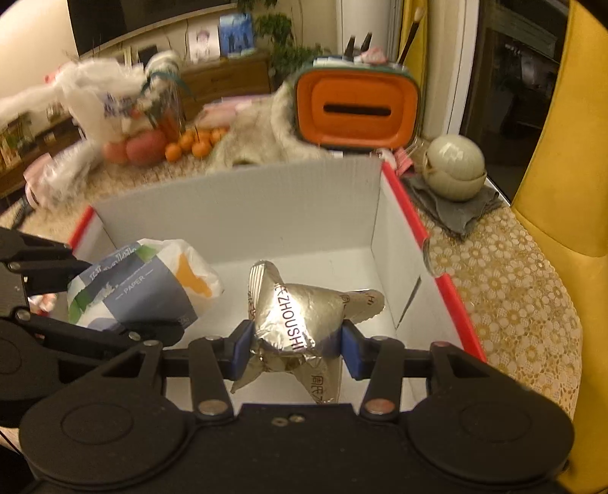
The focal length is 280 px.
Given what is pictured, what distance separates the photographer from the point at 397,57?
1.04 metres

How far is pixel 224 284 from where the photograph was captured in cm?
27.6

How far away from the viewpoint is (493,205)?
1.080ft

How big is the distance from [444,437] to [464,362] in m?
0.04

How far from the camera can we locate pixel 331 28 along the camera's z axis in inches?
47.89

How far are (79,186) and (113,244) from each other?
0.31 m

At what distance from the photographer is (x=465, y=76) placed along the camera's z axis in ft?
3.12

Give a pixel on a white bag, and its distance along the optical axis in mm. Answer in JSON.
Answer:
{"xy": [99, 103], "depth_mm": 324}

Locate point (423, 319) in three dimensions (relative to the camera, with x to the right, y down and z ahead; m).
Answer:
(0.081, 0.039, 0.170)

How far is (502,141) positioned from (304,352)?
2199mm

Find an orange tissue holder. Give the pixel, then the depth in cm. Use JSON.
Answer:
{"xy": [357, 106], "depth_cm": 36.2}

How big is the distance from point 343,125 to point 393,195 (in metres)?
0.24

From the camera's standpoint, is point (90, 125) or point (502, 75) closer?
point (90, 125)

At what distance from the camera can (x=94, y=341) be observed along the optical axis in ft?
0.33

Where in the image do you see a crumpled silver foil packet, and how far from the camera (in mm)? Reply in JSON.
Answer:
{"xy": [300, 315], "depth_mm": 132}

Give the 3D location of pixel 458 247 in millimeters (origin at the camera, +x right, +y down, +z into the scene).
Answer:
(184, -15, 291)

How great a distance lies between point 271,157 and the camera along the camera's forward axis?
404 millimetres

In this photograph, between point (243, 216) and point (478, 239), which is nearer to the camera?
point (243, 216)

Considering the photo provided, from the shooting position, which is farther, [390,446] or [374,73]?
[374,73]

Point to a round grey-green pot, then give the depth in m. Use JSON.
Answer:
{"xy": [456, 167], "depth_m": 0.297}

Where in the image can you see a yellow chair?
(570, 152)

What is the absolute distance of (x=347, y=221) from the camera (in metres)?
0.27
